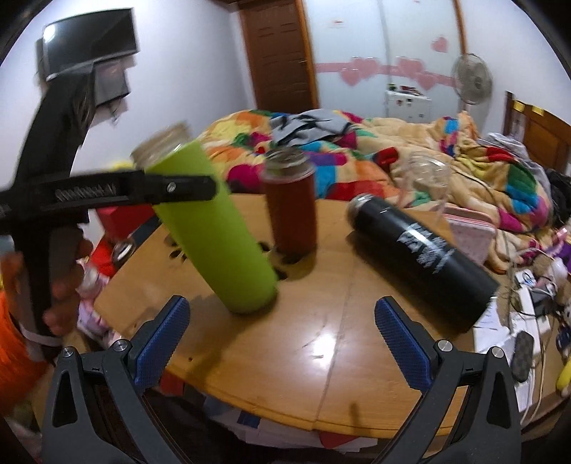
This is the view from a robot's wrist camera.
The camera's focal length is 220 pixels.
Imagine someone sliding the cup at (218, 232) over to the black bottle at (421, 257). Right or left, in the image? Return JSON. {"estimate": "right"}
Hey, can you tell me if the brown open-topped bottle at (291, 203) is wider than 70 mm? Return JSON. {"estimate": false}
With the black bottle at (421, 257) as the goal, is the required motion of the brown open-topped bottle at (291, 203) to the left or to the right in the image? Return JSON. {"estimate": "right"}
